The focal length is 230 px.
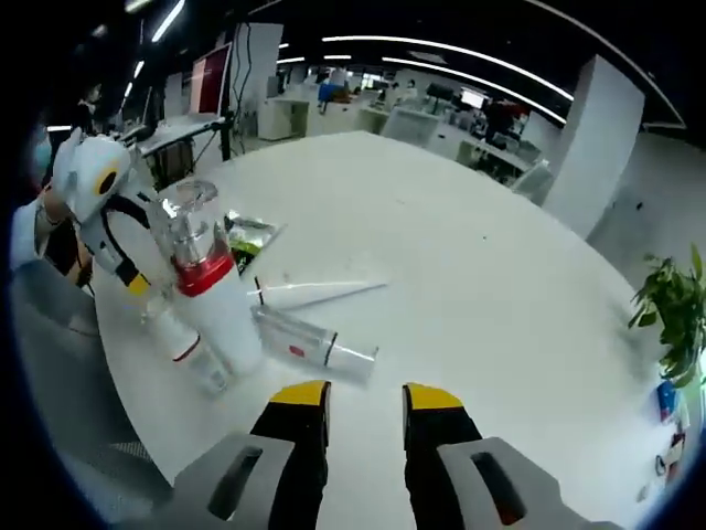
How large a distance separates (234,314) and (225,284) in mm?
28

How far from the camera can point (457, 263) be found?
1.179ft

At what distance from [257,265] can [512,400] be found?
35.8cm

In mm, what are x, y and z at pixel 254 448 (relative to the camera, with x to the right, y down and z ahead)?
(-34, 52, 50)

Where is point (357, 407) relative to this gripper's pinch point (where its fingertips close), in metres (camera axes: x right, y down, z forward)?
(-0.020, 0.063, 0.058)

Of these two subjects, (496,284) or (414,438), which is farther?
(496,284)

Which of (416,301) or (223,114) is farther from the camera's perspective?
(223,114)

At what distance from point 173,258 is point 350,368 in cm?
16.5

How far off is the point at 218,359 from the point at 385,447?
16.1 cm

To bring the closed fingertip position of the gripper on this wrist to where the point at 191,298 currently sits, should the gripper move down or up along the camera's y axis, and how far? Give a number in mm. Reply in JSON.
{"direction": "up", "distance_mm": 43}

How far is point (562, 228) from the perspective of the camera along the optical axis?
0.678 m

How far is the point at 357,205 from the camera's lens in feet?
1.411

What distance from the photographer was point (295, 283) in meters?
0.273

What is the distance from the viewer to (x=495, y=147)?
2244mm

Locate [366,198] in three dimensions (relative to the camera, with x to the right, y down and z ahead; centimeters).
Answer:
(-0.1, -16.0, 46.1)

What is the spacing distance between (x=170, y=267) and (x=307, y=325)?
0.132 m

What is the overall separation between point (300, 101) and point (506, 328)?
11.083ft

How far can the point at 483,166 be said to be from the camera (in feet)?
8.946

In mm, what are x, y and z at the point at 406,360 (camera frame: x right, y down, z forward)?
(40, 87, 228)

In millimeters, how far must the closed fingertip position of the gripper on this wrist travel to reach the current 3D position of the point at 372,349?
81

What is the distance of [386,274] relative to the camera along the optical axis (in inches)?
12.27

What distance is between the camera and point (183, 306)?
4.12 inches

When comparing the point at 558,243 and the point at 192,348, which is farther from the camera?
the point at 558,243

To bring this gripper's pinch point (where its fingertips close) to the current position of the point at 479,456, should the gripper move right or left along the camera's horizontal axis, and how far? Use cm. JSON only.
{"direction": "right", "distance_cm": 2.3}

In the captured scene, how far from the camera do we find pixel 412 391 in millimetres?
98

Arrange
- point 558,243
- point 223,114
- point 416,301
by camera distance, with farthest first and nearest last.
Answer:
point 558,243 → point 223,114 → point 416,301

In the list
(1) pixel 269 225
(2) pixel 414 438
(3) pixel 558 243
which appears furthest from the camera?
(3) pixel 558 243
